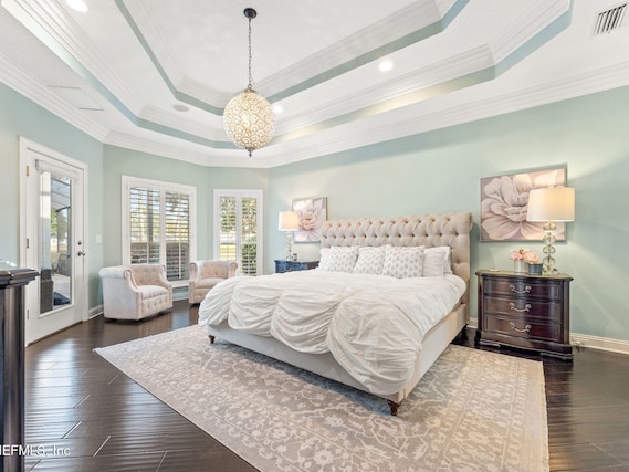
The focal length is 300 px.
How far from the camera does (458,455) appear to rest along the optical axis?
1.69m

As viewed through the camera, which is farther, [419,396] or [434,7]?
[434,7]

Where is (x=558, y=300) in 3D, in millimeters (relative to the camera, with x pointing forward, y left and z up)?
(3123, -2470, -651)

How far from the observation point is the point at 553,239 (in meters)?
3.49

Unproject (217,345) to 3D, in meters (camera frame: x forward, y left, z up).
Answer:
(3.34, 1.12, -1.25)

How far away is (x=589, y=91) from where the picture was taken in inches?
133

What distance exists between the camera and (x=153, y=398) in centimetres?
223

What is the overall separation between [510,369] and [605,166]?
95.3 inches

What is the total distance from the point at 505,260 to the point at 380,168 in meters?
2.20

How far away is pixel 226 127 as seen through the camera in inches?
125

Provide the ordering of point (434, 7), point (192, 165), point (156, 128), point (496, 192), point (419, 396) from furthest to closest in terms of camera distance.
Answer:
point (192, 165) > point (156, 128) > point (496, 192) > point (434, 7) > point (419, 396)

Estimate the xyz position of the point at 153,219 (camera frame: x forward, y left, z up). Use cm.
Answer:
(545, 306, 31)

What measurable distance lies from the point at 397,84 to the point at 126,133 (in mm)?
4370

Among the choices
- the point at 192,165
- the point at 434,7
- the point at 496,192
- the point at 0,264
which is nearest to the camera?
the point at 0,264

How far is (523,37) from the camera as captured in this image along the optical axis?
301cm

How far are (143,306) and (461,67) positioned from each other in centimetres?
525

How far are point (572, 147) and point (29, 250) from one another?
6315 millimetres

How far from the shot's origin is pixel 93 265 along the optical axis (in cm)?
454

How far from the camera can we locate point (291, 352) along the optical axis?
8.61 ft

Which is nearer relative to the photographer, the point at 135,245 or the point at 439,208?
the point at 439,208

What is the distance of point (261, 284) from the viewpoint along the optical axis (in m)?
2.93

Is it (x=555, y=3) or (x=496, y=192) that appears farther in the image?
(x=496, y=192)

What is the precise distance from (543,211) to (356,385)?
2.68m
